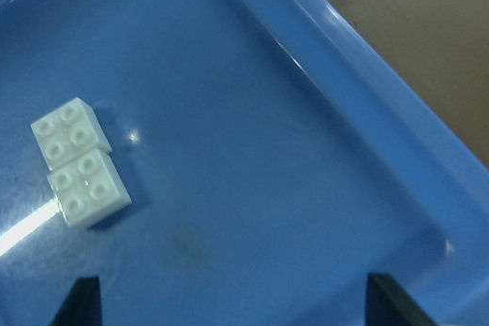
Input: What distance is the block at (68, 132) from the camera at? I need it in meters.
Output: Its depth is about 0.241m.
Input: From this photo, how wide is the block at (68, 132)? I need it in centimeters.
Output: Somewhere near 3.4cm.
